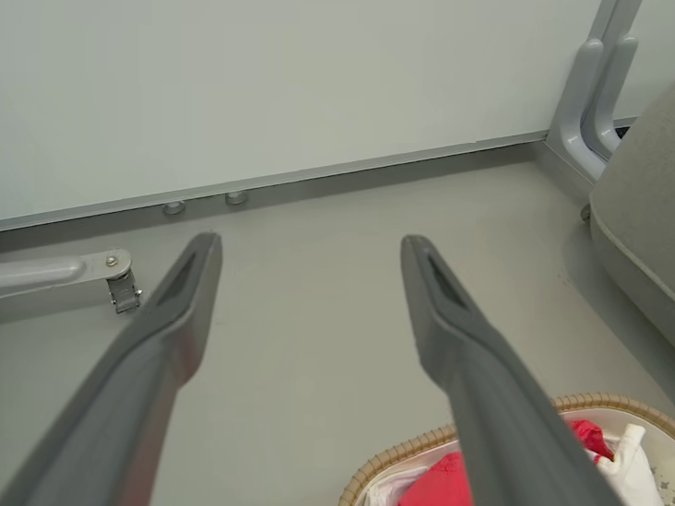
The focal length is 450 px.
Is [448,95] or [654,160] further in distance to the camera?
[448,95]

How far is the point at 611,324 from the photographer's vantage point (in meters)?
0.59

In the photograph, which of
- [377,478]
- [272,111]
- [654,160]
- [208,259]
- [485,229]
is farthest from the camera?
[485,229]

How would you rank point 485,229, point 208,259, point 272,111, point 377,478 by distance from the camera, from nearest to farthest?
point 208,259, point 377,478, point 272,111, point 485,229

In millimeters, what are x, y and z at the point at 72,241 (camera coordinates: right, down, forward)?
(-393, -17, 644)

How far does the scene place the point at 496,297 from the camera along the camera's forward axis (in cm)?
61.2

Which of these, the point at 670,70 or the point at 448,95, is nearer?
the point at 448,95

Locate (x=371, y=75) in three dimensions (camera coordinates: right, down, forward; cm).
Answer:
(4.6, -23.5, 59.2)

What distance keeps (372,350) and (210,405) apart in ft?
0.64

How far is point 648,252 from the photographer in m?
0.50

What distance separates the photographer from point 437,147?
72.0 centimetres

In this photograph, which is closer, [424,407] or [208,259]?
[208,259]

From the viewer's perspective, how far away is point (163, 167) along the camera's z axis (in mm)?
587

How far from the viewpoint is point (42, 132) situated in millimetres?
500

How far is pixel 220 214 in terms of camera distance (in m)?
0.70

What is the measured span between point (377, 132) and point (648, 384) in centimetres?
45.0

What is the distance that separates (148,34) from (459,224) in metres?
0.50

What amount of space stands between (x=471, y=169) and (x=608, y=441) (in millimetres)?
511

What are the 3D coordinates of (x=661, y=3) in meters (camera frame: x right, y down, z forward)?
(0.468, -0.360, 0.654)

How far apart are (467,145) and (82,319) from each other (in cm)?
61.8

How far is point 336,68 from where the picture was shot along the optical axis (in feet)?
1.86

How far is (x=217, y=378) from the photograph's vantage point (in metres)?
0.51

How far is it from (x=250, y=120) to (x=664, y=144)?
1.505 feet
